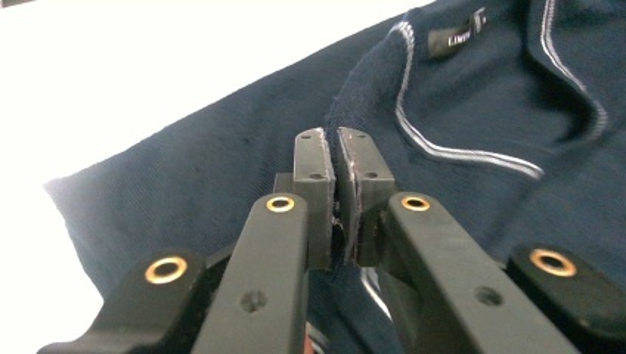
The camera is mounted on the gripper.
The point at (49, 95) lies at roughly 0.23 m from the camera.
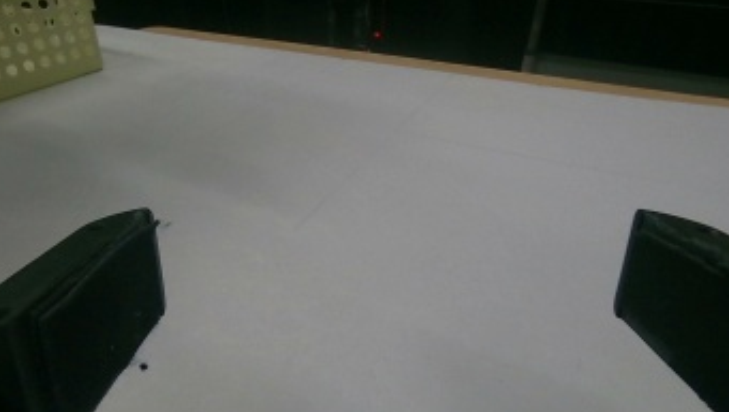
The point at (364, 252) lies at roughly 0.22 m from the camera.
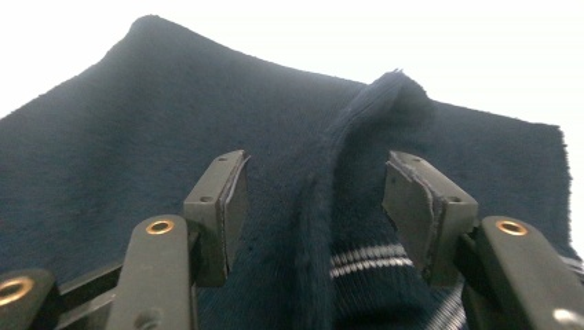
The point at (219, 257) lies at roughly 0.07 m from the camera.
